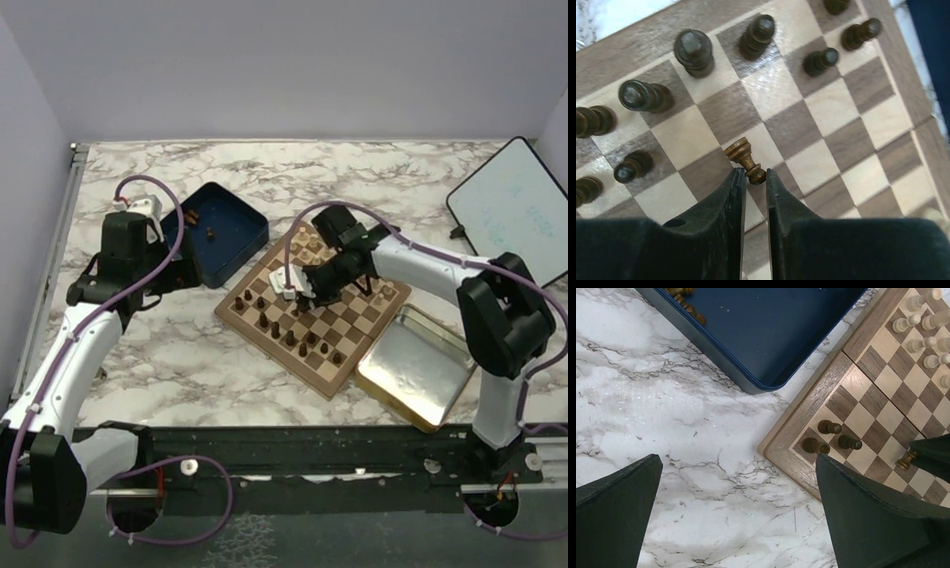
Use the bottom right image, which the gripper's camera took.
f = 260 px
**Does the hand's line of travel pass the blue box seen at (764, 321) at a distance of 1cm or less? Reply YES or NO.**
NO

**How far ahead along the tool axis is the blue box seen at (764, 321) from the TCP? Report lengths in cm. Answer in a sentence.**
The approach depth from the fingertips to the blue box seen at (764, 321) is about 18.9cm.

